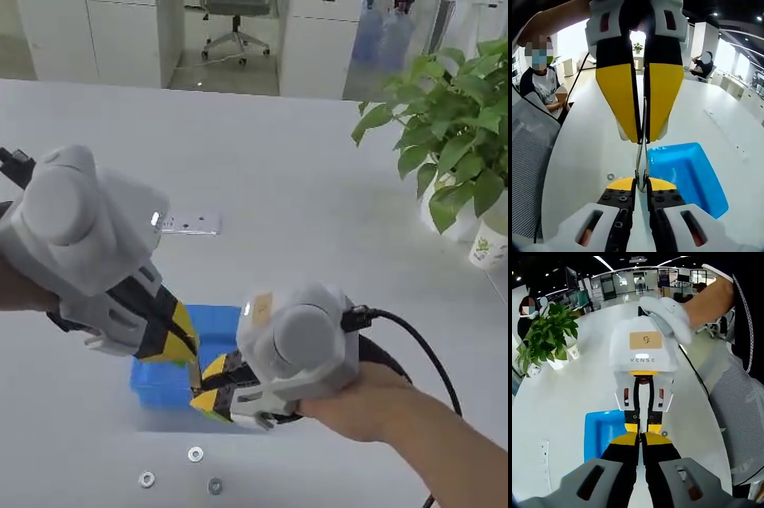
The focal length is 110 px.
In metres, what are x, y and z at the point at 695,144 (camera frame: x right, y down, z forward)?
(0.128, 0.041, 0.219)

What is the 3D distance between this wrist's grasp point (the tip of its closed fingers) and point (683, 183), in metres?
0.13

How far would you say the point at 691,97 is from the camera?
20.59 inches

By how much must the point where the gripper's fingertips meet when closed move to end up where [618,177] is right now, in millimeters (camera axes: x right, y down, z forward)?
(-50, 40, 85)

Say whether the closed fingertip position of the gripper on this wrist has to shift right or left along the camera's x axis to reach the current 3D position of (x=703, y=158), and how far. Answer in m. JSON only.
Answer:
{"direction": "right", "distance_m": 0.128}

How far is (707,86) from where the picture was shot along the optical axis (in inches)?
29.49

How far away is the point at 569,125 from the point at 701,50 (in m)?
4.33

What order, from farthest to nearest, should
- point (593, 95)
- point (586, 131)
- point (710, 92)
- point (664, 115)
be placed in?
1. point (710, 92)
2. point (593, 95)
3. point (586, 131)
4. point (664, 115)

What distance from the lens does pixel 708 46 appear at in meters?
2.58

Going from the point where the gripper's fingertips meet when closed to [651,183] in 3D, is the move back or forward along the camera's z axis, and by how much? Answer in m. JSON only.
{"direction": "back", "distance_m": 0.035}

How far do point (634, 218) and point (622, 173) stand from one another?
0.316 feet

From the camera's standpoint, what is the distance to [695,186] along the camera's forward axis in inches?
7.50

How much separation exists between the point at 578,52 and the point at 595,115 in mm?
4339

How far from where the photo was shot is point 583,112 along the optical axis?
1.218 ft

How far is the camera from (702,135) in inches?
12.32

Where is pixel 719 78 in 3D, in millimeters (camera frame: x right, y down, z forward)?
(2193, -1330, 2199)

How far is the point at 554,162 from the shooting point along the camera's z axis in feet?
0.69

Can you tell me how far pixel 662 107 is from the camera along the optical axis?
60 mm

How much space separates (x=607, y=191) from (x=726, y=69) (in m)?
4.78

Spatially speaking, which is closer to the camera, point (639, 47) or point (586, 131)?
point (586, 131)

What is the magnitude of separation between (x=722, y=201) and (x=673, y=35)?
0.802 feet

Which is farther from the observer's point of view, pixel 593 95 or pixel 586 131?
pixel 593 95

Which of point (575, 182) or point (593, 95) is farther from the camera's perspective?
point (593, 95)

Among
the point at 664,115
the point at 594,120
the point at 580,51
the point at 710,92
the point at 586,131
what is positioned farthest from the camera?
the point at 580,51

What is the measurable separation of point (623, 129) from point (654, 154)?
16.0 centimetres

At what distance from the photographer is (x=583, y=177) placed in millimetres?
197

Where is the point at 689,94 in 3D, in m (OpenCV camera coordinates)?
(0.281, -0.175, 0.550)
